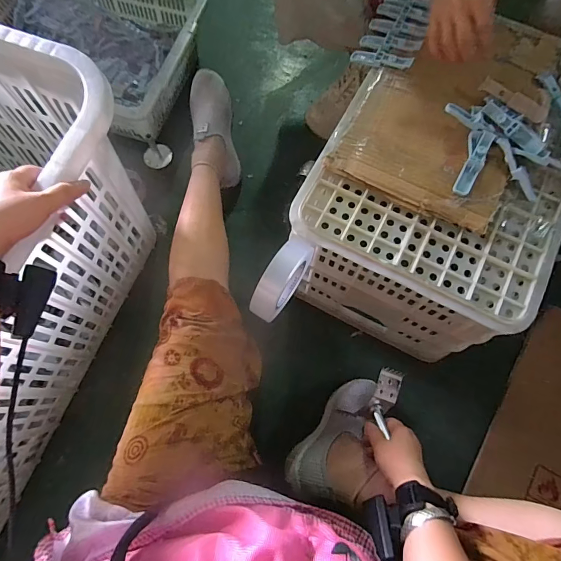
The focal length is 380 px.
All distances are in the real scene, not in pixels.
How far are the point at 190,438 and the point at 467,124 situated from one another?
55.5 centimetres

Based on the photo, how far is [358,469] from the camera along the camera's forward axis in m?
0.561

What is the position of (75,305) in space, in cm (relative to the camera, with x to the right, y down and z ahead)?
(-30.6, 3.7, 57.4)

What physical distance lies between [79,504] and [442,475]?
0.616 m

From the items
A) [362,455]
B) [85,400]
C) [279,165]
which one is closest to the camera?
[362,455]

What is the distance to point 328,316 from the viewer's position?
0.763 meters

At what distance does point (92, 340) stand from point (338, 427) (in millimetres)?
460

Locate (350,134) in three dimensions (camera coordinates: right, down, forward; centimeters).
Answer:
(10.3, -21.5, 56.6)

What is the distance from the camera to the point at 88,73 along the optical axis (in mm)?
449

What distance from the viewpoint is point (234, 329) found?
0.559 meters

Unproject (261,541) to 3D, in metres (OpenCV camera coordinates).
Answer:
(-0.015, 0.211, 0.310)

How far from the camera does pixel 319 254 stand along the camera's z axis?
1.929 feet

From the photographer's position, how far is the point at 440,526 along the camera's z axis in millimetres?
396

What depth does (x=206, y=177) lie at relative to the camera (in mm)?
727

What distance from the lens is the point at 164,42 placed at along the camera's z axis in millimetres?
952

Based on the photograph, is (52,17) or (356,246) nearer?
(356,246)

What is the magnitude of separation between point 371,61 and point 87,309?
1.989ft

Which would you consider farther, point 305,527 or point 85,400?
point 85,400

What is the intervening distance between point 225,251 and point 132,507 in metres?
0.413

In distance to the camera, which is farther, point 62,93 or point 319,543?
point 62,93

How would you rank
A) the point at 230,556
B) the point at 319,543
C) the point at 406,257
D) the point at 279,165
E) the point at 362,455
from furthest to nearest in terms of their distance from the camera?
the point at 279,165 > the point at 362,455 > the point at 406,257 > the point at 319,543 > the point at 230,556

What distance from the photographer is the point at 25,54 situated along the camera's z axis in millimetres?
477

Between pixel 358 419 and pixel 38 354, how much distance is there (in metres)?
0.483
